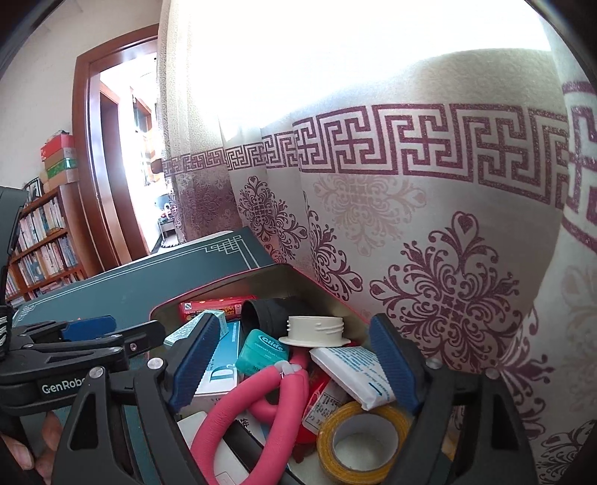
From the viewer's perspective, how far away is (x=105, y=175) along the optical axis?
1.16 m

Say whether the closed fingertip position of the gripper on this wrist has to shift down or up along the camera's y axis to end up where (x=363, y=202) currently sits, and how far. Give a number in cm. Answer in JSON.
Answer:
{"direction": "up", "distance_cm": 7.6}

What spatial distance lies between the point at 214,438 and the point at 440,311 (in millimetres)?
187

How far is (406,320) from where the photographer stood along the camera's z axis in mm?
180

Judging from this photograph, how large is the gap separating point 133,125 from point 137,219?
1.38 metres

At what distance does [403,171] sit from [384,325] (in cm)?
10.0

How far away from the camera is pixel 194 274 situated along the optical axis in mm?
384

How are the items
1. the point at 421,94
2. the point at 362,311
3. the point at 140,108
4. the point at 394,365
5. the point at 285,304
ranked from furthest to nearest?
the point at 140,108 → the point at 285,304 → the point at 362,311 → the point at 421,94 → the point at 394,365

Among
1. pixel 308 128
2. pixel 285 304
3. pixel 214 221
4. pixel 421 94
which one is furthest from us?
pixel 214 221

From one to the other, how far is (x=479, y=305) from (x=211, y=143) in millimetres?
629

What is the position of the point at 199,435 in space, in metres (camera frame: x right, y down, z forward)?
(-0.059, 0.111, 0.100)

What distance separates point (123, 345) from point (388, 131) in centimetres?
21.1

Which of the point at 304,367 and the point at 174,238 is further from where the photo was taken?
the point at 174,238

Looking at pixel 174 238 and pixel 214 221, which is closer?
pixel 214 221

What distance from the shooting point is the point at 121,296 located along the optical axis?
0.34 meters

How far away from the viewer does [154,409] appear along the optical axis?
0.05 metres

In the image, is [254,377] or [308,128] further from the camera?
[308,128]

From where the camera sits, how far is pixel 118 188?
1.86 metres

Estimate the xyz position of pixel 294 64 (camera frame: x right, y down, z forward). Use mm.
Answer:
(0, -186, 167)

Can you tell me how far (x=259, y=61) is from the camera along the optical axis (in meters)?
0.24

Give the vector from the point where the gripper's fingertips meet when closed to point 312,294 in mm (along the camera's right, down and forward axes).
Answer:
(18, 5, 117)

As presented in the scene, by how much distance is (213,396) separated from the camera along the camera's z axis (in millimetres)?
134

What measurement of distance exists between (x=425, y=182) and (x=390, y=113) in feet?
0.17

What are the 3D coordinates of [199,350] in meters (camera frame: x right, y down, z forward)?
(-0.040, 0.040, 0.086)

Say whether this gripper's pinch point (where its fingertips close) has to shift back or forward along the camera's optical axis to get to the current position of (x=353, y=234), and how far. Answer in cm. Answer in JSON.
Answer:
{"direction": "forward", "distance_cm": 5.3}

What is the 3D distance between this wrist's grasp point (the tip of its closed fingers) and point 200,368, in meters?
0.06

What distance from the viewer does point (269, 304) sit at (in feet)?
0.73
